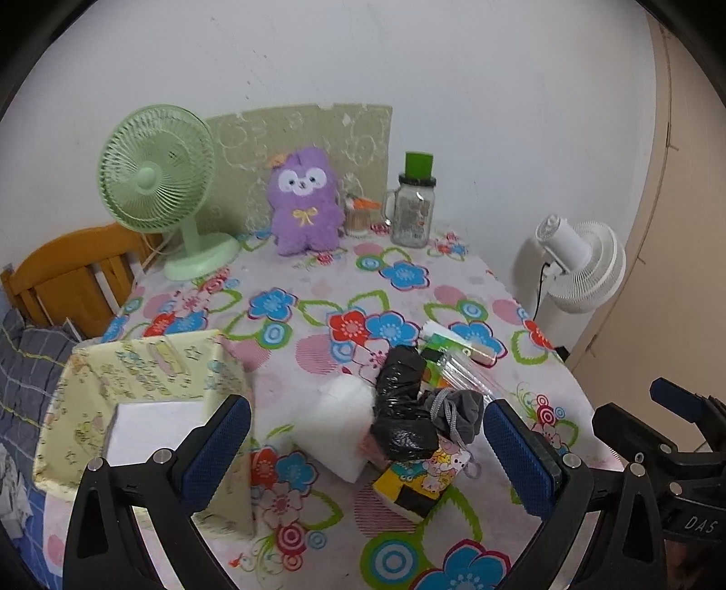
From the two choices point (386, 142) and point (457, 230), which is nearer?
point (386, 142)

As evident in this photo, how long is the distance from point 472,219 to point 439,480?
0.661 metres

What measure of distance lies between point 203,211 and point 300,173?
0.860 feet

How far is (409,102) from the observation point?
1.526ft

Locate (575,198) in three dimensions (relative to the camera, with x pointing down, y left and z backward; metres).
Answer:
(-0.388, -0.683, -0.658)

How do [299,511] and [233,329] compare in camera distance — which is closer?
[299,511]

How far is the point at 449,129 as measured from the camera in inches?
20.18

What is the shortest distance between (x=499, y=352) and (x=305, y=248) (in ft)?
1.244

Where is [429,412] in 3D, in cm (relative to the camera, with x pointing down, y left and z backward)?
(7.6, -5.1, -21.1)

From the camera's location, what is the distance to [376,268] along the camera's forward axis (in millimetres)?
477

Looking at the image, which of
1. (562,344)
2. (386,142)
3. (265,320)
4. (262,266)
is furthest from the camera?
(562,344)

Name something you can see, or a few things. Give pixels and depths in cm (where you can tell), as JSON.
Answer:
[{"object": "white soft block", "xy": [338, 425], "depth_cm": 23.1}, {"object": "black crumpled bag", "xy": [402, 404], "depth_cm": 21.9}, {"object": "cartoon-print packet", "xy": [420, 477], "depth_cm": 19.4}, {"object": "wooden chair", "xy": [68, 277]}, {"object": "green desk fan", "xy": [159, 182], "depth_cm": 28.7}, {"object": "yellow fabric box", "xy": [141, 395], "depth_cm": 22.0}]

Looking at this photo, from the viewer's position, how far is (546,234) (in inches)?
23.06

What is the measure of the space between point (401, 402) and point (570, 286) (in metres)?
0.663

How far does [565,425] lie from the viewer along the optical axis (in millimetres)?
244

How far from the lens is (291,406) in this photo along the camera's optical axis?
26.7 cm

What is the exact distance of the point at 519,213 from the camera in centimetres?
68.0

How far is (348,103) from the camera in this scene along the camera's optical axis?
1.485ft
